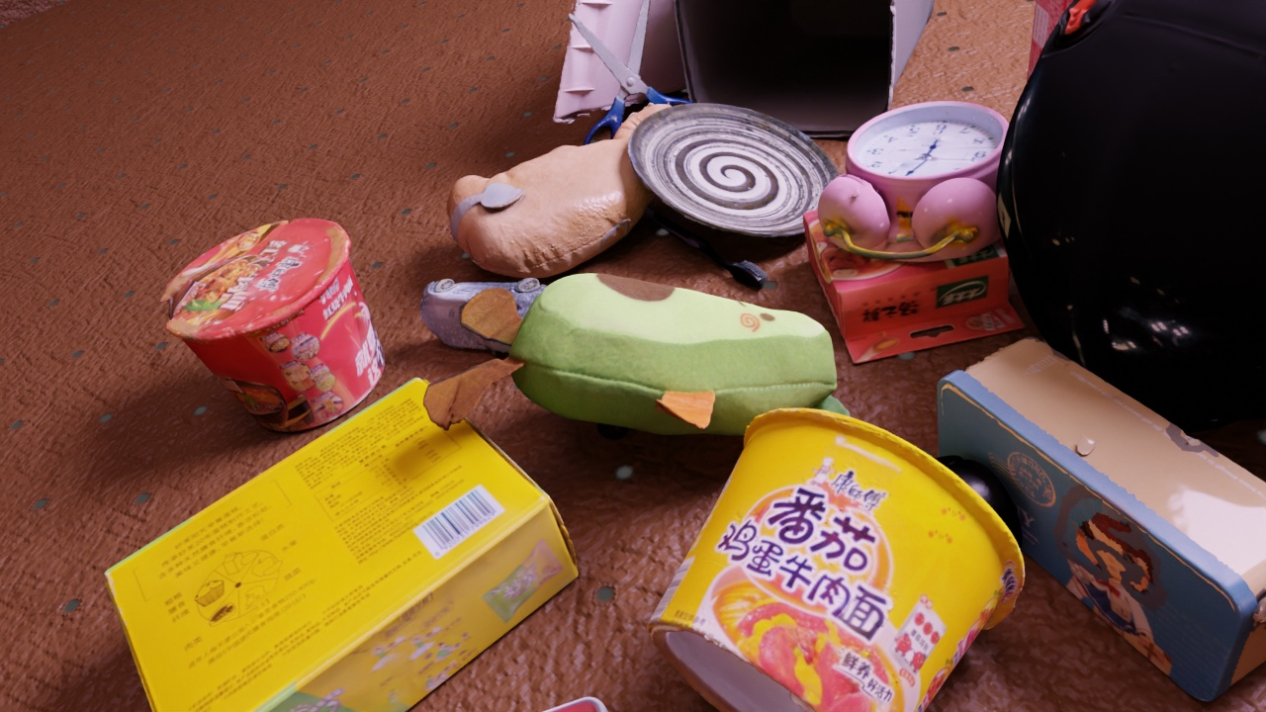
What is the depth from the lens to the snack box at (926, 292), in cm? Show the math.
Opposite edges: (813, 270), (1010, 270)
Physical size across the line of sight ≈ 13.4 cm
Apparent size = 1010 − 813 = 197 px
Focal length ≈ 910 px
Depth = focal length × physical size ÷ apparent size = 910 × 13.4 ÷ 197 = 61.9 cm
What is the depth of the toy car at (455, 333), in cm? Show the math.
Opposite edges: (422, 294), (541, 293)
Physical size across the line of sight ≈ 8.7 cm
Apparent size = √((541 − 422)² + (294 − 293)²) = 119 px
Depth = focal length × physical size ÷ apparent size = 910 × 8.7 ÷ 119 = 66.5 cm
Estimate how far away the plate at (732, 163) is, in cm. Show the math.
Opposite edges: (632, 134), (819, 197)
Physical size across the line of sight ≈ 16.1 cm
Apparent size = √((819 − 632)² + (197 − 134)²) = 197 px
Depth = focal length × physical size ÷ apparent size = 910 × 16.1 ÷ 197 = 74.4 cm
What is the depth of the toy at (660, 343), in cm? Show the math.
Opposite edges: (427, 327), (833, 343)
Physical size across the line of sight ≈ 24.3 cm
Apparent size = √((833 − 427)² + (343 − 327)²) = 406 px
Depth = focal length × physical size ÷ apparent size = 910 × 24.3 ÷ 406 = 54.5 cm
